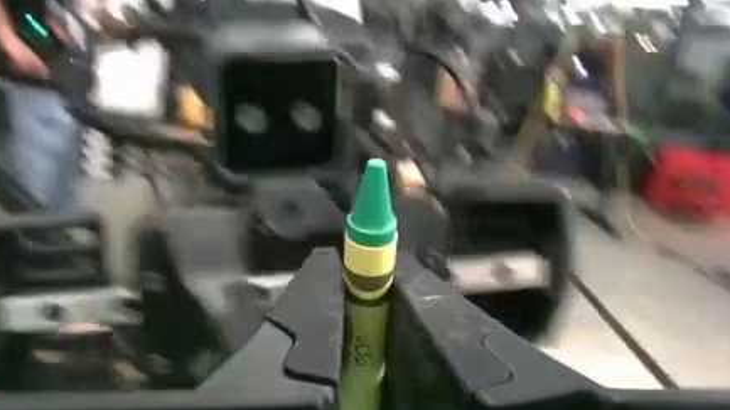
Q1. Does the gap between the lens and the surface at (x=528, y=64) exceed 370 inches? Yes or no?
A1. No.

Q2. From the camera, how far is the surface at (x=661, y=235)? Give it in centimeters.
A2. Around 407.3 centimeters.

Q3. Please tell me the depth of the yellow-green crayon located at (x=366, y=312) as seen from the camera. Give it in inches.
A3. Around 3.6 inches.

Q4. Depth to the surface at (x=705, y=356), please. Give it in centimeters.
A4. Around 261.8 centimeters.

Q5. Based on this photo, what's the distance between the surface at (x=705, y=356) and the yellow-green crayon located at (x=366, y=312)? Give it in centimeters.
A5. Around 303.8 centimeters.

